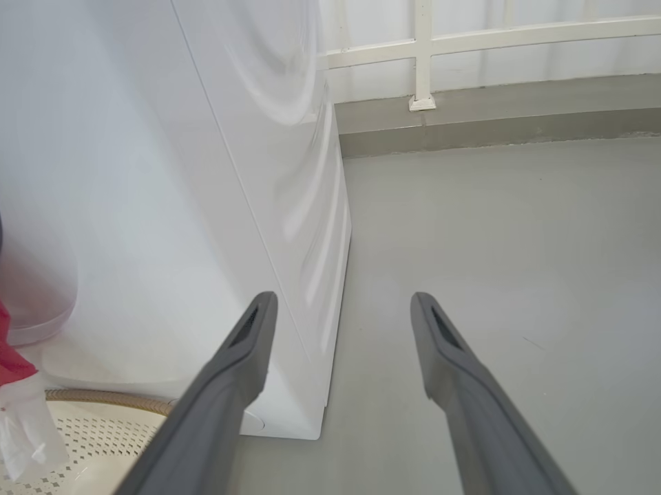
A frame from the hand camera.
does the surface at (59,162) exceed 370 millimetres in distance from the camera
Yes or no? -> No.
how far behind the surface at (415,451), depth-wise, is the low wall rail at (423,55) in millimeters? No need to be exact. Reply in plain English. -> The additional distance from the camera to the low wall rail at (423,55), beyond the surface at (415,451), is 468 millimetres.
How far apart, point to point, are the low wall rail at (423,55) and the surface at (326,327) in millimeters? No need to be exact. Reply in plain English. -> Going straight from the low wall rail at (423,55) to the surface at (326,327) covers 769 millimetres.
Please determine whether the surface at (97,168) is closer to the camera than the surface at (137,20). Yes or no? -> No.
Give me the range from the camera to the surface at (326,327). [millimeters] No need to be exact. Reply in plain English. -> Seen from the camera, the surface at (326,327) lies at a depth of 449 millimetres.
